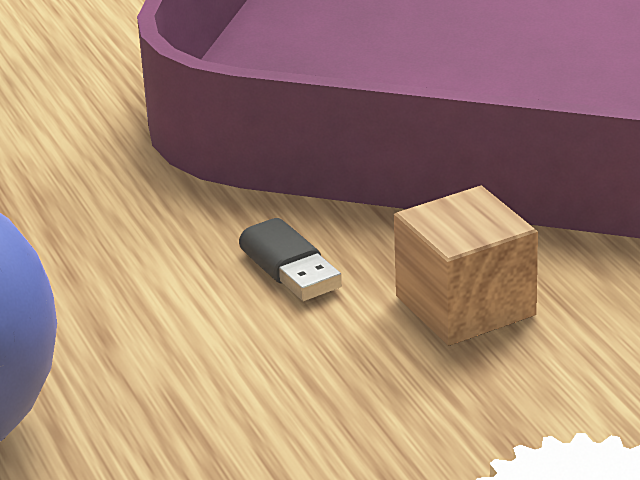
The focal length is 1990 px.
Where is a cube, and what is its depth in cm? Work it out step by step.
Location: (466, 264)
Opposite edges: (445, 197), (488, 331)
Apparent size = sqrt((488 - 445)^2 + (331 - 197)^2) = 141 px
Physical size: about 3.6 cm
Depth = focal length * physical size / apparent size = 1990 * 3.6 / 141 = 50.8 cm
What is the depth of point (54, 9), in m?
0.674
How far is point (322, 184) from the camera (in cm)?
55.9
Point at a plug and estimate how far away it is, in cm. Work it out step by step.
Location: (289, 259)
Opposite edges: (274, 279), (307, 242)
Apparent size = sqrt((307 - 274)^2 + (279 - 242)^2) = 50 px
Physical size: about 1.4 cm
Depth = focal length * physical size / apparent size = 1990 * 1.4 / 50 = 55.7 cm
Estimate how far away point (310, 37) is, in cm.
64.1
